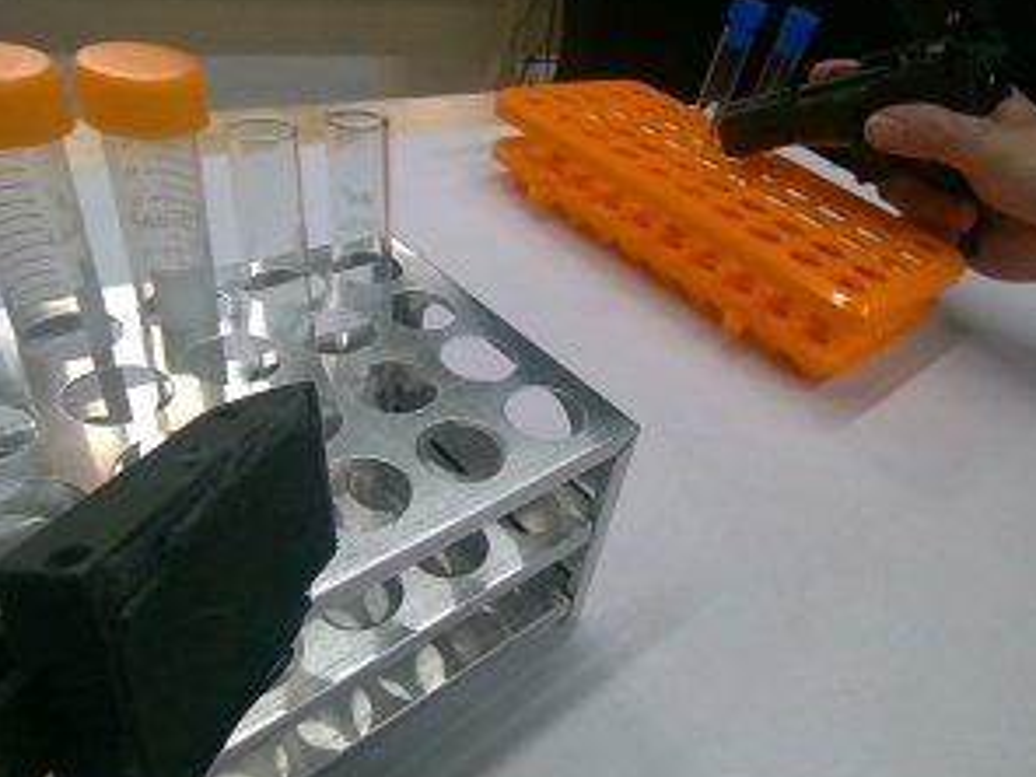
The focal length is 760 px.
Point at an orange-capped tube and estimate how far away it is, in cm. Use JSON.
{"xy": [141, 82], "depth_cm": 13.3}
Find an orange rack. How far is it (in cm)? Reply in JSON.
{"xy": [817, 278], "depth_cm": 32.6}
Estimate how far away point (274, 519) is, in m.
0.08
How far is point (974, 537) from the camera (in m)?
0.29
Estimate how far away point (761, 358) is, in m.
0.36
